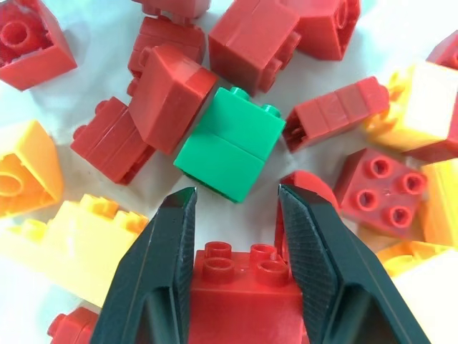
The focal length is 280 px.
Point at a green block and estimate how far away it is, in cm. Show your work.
Position in the image: (213, 161)
Opposite edges: (184, 145), (253, 184)
Span in pixels = √((253 − 184)² + (184 − 145)²) = 79 px
True span ≈ 3.0 cm
Depth = focal length × true span ÷ span in pixels = 280 × 3.0 ÷ 79 = 10.6 cm
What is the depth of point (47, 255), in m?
0.10
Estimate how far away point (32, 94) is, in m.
0.14
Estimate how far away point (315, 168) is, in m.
0.14
